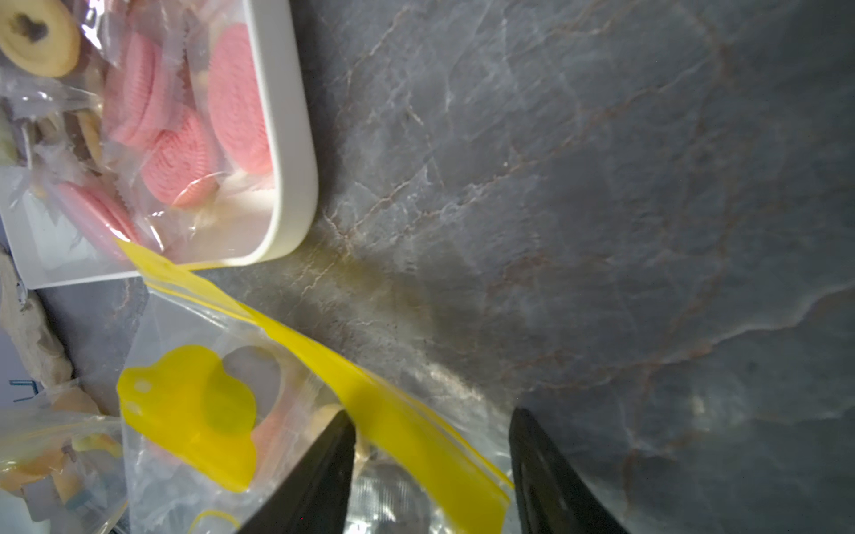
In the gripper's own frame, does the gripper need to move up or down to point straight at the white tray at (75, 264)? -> Down.
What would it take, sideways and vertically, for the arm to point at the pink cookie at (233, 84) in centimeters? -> 7.4 cm left, 9.3 cm up.
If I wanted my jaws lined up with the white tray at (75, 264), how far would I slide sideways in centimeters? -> 32.3 cm left.
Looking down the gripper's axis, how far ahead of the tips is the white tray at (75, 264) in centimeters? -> 17.5 cm.
